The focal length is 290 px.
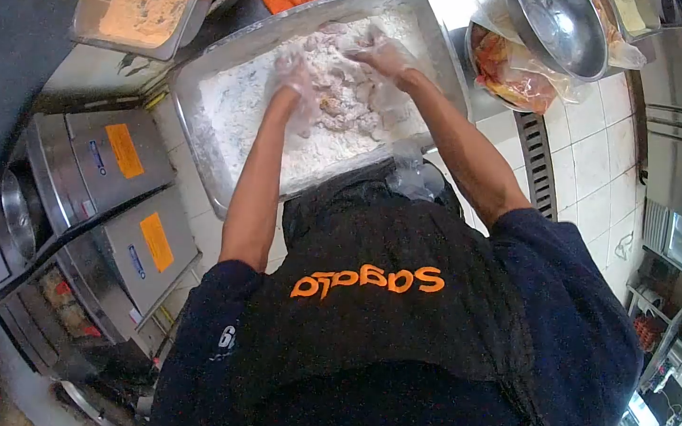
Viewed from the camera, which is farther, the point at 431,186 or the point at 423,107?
the point at 423,107

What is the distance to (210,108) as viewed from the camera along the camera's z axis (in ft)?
1.826

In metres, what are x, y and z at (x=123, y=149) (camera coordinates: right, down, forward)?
(-0.924, -0.246, 0.952)

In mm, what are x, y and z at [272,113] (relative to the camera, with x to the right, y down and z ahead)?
(-108, -155, 430)

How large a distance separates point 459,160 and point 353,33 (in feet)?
1.100

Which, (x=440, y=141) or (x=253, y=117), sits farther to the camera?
(x=253, y=117)

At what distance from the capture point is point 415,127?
579mm

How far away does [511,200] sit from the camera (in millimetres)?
328

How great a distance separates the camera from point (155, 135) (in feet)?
4.100

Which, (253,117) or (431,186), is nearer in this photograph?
(431,186)

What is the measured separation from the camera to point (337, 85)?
50.4cm

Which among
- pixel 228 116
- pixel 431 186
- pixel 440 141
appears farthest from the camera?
pixel 228 116

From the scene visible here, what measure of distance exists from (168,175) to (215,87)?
0.910 metres

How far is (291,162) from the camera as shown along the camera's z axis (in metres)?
0.588

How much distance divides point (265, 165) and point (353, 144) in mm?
216

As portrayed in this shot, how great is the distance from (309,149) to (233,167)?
0.569 feet

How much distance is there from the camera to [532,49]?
1.029 feet

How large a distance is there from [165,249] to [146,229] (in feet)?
0.498

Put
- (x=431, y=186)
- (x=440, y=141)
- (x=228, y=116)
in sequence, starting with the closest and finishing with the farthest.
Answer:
1. (x=431, y=186)
2. (x=440, y=141)
3. (x=228, y=116)

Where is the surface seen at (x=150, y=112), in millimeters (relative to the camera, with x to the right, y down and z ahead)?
(-1079, -542, 1299)

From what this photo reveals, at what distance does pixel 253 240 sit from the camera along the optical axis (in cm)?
39.6

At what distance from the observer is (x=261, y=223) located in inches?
16.06

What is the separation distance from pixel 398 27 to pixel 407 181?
355 mm
